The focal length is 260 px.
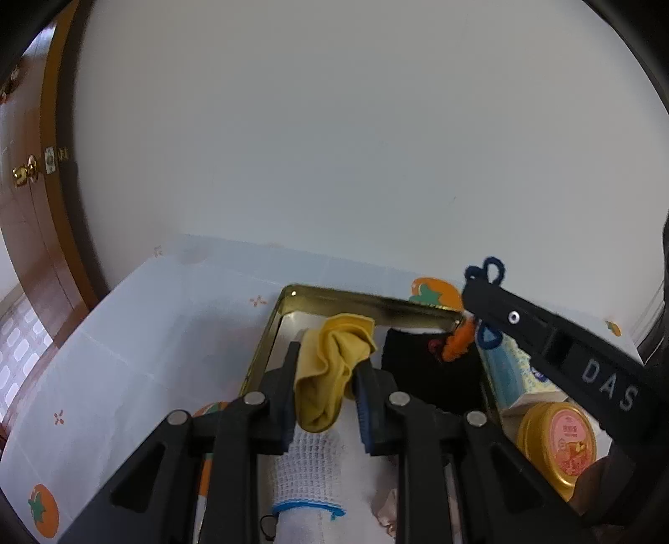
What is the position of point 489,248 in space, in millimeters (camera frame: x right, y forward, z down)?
(262, 348, -62)

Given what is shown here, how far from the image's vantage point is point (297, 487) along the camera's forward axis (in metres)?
0.114

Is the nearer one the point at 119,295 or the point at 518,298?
the point at 518,298

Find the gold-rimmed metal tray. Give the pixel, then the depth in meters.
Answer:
(268,339), 0.207 meters

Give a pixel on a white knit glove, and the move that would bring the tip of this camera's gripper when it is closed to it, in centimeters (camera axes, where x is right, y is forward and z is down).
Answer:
(310, 473), offset (-1.0, -0.9, 7.5)

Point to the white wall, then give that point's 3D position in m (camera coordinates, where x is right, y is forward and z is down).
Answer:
(335, 147), at (0.011, 0.307, -0.188)

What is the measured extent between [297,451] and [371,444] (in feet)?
0.303

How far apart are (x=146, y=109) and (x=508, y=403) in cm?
66.3

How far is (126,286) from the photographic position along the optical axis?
28.7 centimetres

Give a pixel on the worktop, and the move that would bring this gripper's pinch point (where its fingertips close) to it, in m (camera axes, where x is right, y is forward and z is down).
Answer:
[138, 335], offset (-0.212, 0.098, 0.020)

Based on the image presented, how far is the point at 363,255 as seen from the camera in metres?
0.400

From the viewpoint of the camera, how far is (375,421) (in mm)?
71

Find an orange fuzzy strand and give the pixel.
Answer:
(460,339)

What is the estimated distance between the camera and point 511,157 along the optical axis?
0.845 ft

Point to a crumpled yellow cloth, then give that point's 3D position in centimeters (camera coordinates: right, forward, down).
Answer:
(335, 368), at (0.3, 9.2, 3.0)

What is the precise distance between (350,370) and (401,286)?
0.287 metres

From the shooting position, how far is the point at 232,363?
22.7 cm

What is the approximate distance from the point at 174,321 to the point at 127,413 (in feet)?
0.409

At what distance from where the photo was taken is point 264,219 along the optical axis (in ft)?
1.278

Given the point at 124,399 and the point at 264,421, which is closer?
the point at 264,421

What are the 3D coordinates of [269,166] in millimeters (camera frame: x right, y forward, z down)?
(-83, 336, -175)

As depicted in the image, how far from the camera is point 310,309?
274 millimetres

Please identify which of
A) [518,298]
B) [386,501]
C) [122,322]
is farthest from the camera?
[122,322]
